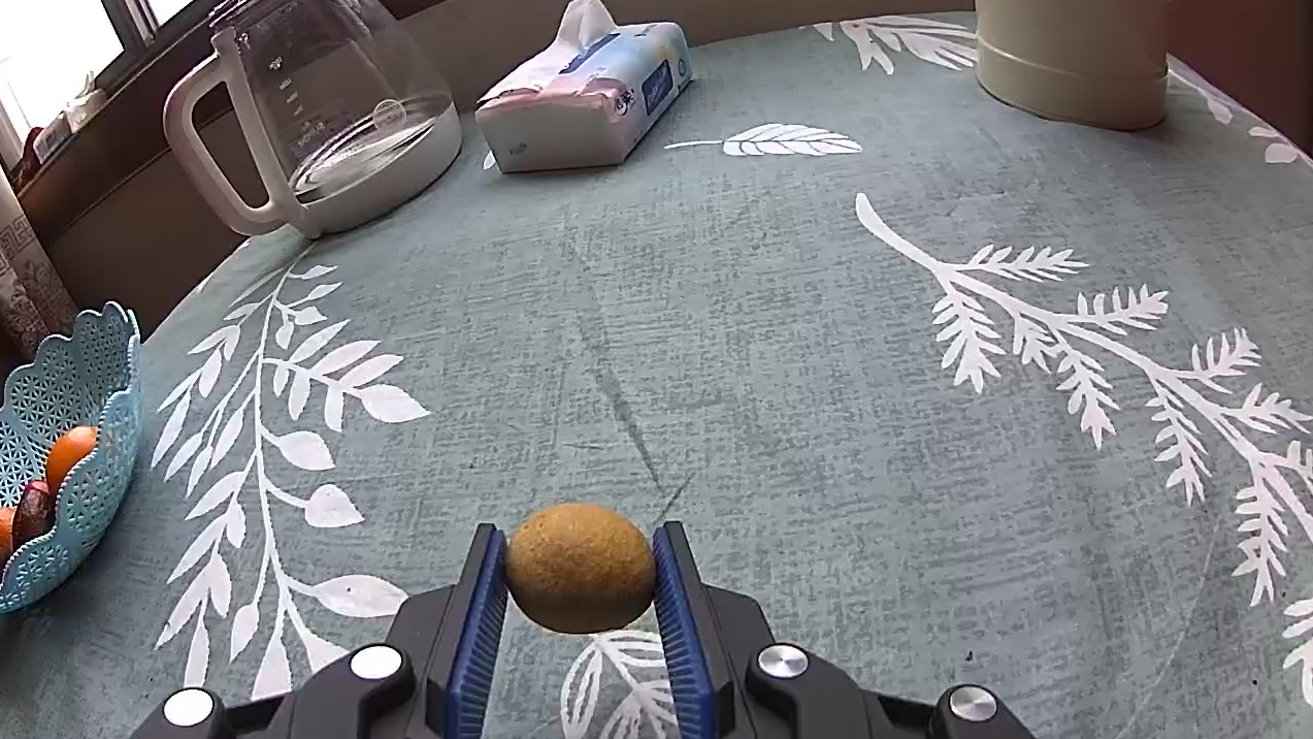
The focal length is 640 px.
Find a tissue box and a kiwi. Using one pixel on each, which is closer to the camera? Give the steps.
Tissue box: at (576, 105), depth ≈ 32.6 cm
Kiwi: at (576, 567), depth ≈ 10.9 cm
Compare the depths: 10.9 < 32.6
Closer: kiwi
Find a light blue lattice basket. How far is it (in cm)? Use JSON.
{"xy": [83, 381], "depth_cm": 32.8}
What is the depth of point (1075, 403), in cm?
13.9
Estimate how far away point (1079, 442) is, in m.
0.13
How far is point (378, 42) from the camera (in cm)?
38.5
